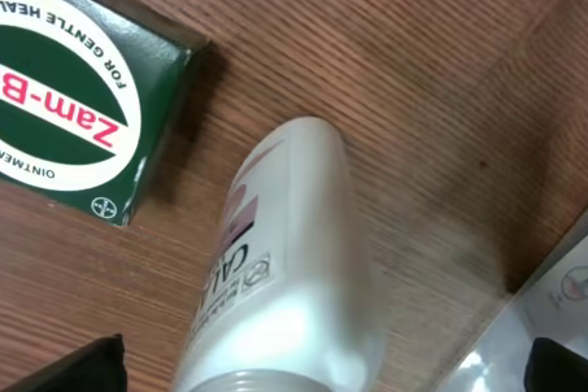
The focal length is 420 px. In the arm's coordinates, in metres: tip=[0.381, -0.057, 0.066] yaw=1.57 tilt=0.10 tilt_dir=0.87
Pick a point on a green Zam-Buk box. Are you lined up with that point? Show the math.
Green Zam-Buk box: pixel (48, 81)
Going straight down, the gripper lands at: (310, 197)
Error right in the picture ~ -0.070 m
Error up in the picture ~ 0.050 m
Picture right, in the arm's axes = (cos(yaw), sin(yaw)) = (cos(1.57), sin(1.57)) = (0.001, 1.000)
Picture up, in the arm's axes = (-sin(yaw), cos(yaw)) = (-1.000, 0.001)
Move = error right * picture right + error up * picture up = -0.070 * (0.001, 1.000) + 0.050 * (-1.000, 0.001) = (-0.050, -0.070) m
New position = tip + move = (0.381, -0.057) + (-0.050, -0.070) = (0.331, -0.127) m
Length of the move = sqrt((-0.050)**2 + (-0.070)**2) = 0.086 m
Lined up (within 0.02 m)? 0.086 >= 0.02, so no
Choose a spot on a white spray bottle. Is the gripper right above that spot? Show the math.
White spray bottle: pixel (282, 361)
Going straight down, the gripper lands at: (310, 197)
Error right in the picture ~ -0.008 m
Error up in the picture ~ 0.022 m (measured parallel to the ground, though from here the point appears below the landing spot)
Picture right, in the arm's axes = (cos(yaw), sin(yaw)) = (cos(1.57), sin(1.57)) = (0.001, 1.000)
Picture up, in the arm's axes = (-sin(yaw), cos(yaw)) = (-1.000, 0.001)
Move = error right * picture right + error up * picture up = -0.008 * (0.001, 1.000) + 0.022 * (-1.000, 0.001) = (-0.022, -0.008) m
New position = tip + move = (0.381, -0.057) + (-0.022, -0.008) = (0.359, -0.065) m
Length of the move = sqrt((-0.022)**2 + (-0.008)**2) = 0.023 m
Lined up (within 0.02 m)? 0.023 >= 0.02, so no
